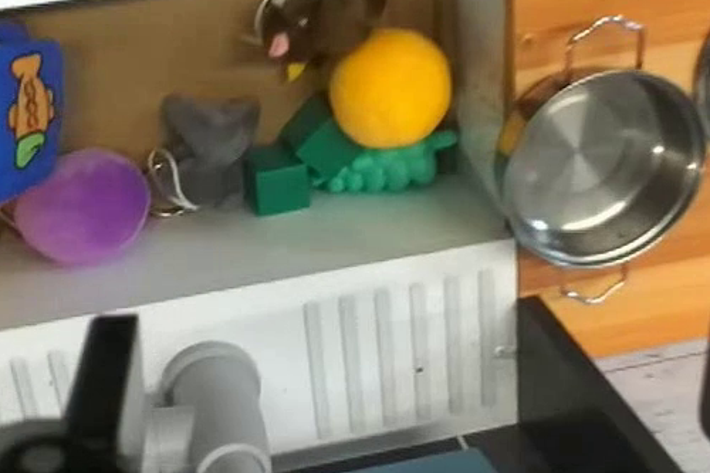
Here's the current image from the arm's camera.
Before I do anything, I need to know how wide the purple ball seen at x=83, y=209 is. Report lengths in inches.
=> 2.7 inches
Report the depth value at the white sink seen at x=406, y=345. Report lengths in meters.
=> 0.533 meters
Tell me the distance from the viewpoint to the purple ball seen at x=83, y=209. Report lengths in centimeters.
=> 53.0 centimeters
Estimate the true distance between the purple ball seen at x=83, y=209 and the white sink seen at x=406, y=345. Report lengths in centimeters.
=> 17.9 centimeters
